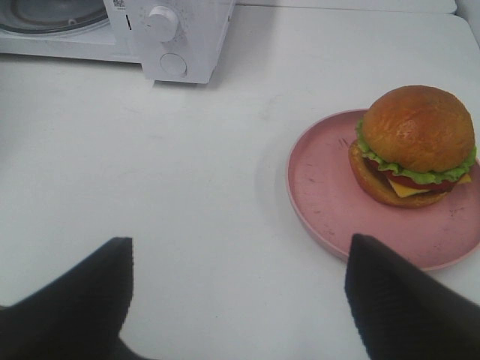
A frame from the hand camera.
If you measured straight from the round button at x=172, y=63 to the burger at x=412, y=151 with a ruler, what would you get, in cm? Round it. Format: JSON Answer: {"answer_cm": 31}
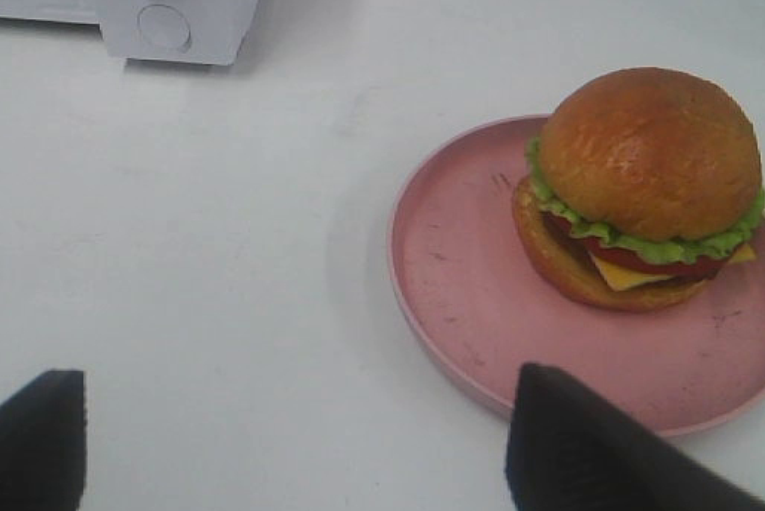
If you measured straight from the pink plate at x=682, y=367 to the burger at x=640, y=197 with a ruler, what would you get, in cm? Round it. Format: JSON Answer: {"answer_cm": 10}
